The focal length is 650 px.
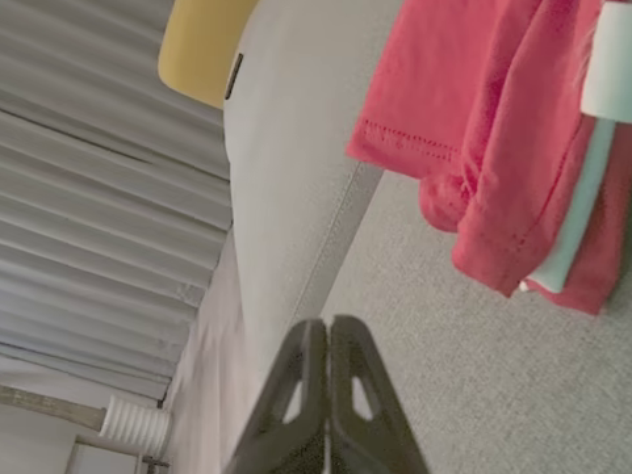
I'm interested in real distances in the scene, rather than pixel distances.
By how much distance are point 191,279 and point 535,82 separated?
4.05m

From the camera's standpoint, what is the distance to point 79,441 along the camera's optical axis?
3.14m

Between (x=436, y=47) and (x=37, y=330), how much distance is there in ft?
14.17

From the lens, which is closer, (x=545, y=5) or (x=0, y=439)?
(x=545, y=5)

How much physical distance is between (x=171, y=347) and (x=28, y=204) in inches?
49.15

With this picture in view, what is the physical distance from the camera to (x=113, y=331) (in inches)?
164.22

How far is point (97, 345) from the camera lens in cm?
418.7

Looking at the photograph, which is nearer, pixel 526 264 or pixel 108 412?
pixel 526 264

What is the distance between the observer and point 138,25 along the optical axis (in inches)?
143.04

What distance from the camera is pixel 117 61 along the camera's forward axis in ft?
12.05

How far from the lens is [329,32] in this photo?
87.1 cm

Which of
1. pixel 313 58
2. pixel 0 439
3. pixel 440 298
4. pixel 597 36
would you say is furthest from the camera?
pixel 0 439

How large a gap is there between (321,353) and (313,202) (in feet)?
2.01

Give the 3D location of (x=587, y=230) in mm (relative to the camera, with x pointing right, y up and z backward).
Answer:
(75, 2, -178)

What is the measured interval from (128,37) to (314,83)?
3.13 m

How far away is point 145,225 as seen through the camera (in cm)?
397.6

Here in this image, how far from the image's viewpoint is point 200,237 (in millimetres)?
4041

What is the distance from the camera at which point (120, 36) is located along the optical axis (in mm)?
3636

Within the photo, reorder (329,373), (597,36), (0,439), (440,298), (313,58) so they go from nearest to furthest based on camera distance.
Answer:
1. (329,373)
2. (597,36)
3. (440,298)
4. (313,58)
5. (0,439)

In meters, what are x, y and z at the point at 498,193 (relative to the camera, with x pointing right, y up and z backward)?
(0.049, 0.012, -0.175)

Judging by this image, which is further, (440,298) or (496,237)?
(440,298)

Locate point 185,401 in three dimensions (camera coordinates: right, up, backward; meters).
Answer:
(-0.689, -0.873, -3.383)

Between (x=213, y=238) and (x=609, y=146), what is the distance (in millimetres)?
3956
